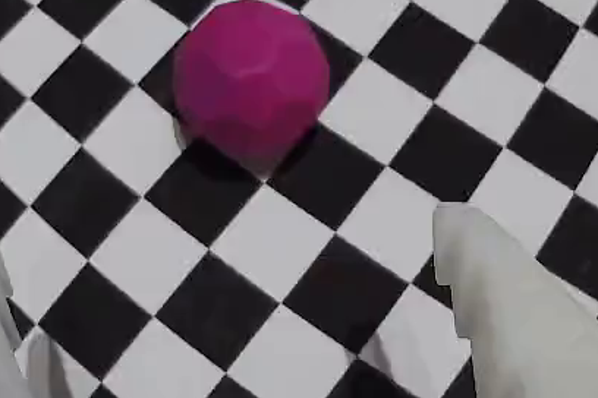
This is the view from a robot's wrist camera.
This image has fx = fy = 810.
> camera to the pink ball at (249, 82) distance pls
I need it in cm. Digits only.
15.9
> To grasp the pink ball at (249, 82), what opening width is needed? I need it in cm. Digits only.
3.4
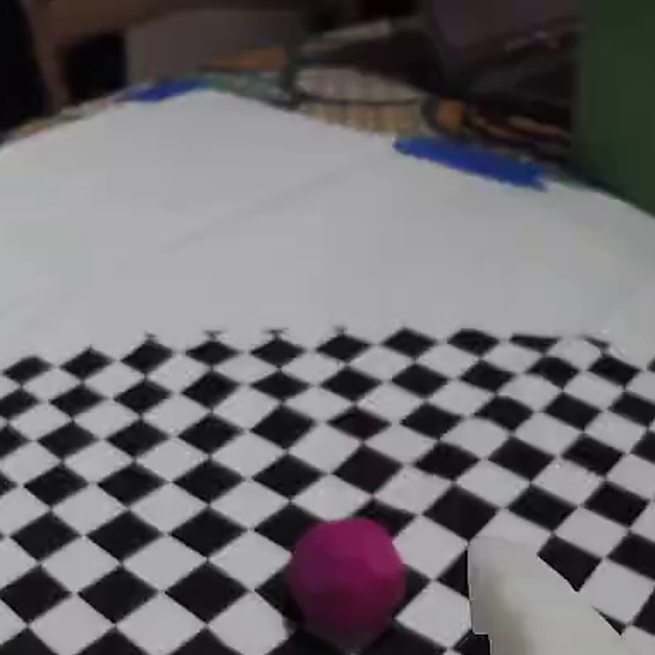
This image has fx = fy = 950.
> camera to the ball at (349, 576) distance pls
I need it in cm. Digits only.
25.7
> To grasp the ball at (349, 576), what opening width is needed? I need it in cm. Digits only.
3.4
